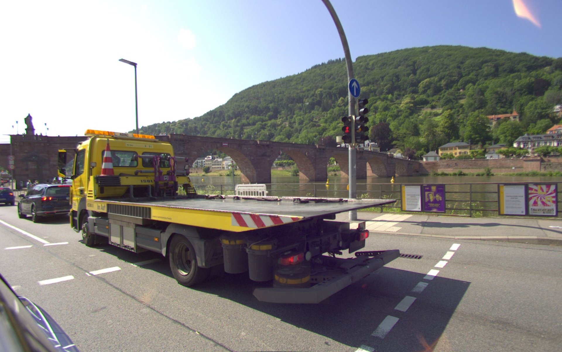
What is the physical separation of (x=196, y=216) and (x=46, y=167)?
62386 mm

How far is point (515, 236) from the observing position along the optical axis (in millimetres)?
6270

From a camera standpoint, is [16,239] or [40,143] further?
[40,143]

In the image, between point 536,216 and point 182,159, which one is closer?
point 182,159

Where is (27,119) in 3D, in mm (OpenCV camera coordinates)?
(-52366, -11273, 61325)

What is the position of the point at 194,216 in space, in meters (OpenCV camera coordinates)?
(-2.18, 1.07, 7.78)

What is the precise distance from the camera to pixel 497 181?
8649 mm

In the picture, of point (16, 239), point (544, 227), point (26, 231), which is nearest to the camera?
point (544, 227)

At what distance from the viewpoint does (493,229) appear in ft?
23.2

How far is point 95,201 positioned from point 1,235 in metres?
5.21

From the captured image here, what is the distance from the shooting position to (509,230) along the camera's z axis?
6684 mm

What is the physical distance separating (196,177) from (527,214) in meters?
9.49

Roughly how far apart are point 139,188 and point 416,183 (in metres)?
8.65

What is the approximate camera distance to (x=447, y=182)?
9379 mm

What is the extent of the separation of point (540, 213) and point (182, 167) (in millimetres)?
9915

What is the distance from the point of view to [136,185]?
653cm

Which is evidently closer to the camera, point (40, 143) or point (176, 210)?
point (176, 210)

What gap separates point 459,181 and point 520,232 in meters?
3.05

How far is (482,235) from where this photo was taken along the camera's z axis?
658 centimetres

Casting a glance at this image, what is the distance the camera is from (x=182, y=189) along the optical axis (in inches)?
289

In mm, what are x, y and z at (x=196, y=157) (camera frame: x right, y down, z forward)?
(-2159, -455, 7890)

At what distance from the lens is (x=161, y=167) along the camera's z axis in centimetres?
755

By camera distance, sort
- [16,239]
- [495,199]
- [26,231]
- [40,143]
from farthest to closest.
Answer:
[40,143]
[26,231]
[495,199]
[16,239]
